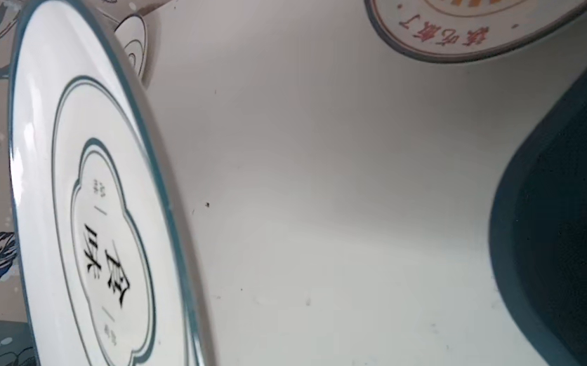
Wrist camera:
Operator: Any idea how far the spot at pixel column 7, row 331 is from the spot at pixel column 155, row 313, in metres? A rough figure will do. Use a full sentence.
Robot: The spot at pixel column 7, row 331 and the spot at pixel column 155, row 313 are 0.69 m apart.
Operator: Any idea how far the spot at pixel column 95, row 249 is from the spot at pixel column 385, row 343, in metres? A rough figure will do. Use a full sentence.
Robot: The spot at pixel column 95, row 249 and the spot at pixel column 385, row 343 are 0.19 m apart.
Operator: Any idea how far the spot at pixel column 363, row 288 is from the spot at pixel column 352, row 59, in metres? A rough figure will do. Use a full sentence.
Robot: The spot at pixel column 363, row 288 and the spot at pixel column 352, row 59 are 0.16 m apart.
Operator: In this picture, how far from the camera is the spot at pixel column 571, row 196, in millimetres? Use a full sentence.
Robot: The z-distance from the camera to the spot at pixel column 571, row 196 is 202 mm.
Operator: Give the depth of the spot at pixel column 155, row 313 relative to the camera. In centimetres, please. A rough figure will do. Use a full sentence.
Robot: The spot at pixel column 155, row 313 appears at a camera distance of 12 cm.
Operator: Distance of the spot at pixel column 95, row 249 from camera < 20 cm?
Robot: yes
